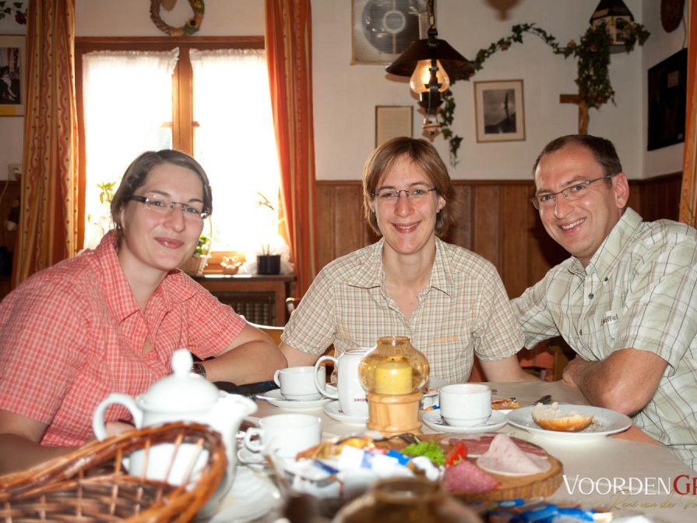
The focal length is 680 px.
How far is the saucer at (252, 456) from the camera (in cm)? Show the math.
Endpoints: (237, 453), (263, 463)
True size ≈ 4.8 cm
Apparent size = sqrt((263 - 237)^2 + (463 - 453)^2) = 28 px
Depth = focal length * true size / apparent size = 680 * 4.8 / 28 = 116.6 cm
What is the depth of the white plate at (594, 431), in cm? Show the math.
Endpoints: (506, 415), (629, 428)
True size ≈ 26.2 cm
Apparent size = sqrt((629 - 506)^2 + (428 - 415)^2) = 124 px
Depth = focal length * true size / apparent size = 680 * 26.2 / 124 = 143.7 cm
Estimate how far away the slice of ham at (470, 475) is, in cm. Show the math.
Endpoints: (443, 481), (498, 481)
True size ≈ 7.9 cm
Apparent size = 498 - 443 = 55 px
Depth = focal length * true size / apparent size = 680 * 7.9 / 55 = 97.7 cm
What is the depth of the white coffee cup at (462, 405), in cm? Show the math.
Endpoints: (439, 405), (491, 405)
True size ≈ 10.9 cm
Apparent size = 491 - 439 = 52 px
Depth = focal length * true size / apparent size = 680 * 10.9 / 52 = 142.5 cm
